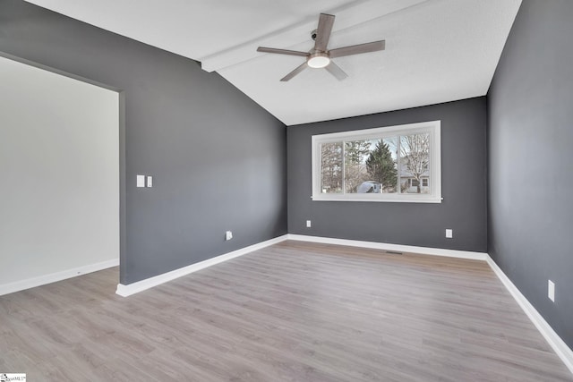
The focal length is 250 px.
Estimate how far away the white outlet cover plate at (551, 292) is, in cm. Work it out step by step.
Edge pixels: (551, 280), (551, 300)
Physical span ≈ 14.0 cm
Span in the image = 300 - 280 = 20 px
Depth = focal length × physical span / span in the image = 250 × 14.0 / 20 = 175.0 cm
